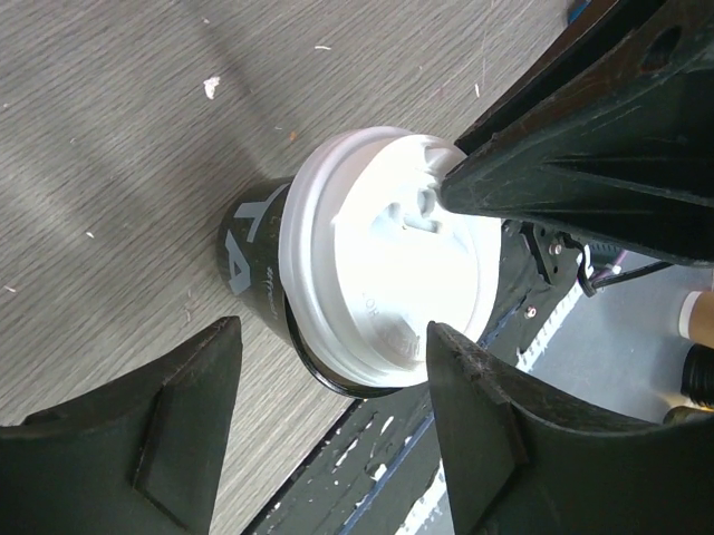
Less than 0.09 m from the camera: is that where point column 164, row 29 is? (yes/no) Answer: no
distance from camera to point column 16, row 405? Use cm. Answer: 18.3 cm
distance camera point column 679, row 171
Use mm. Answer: 123 mm
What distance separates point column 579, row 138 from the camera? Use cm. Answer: 12.7 cm
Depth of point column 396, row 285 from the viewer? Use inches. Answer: 6.1 in
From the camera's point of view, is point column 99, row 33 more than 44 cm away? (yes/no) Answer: no
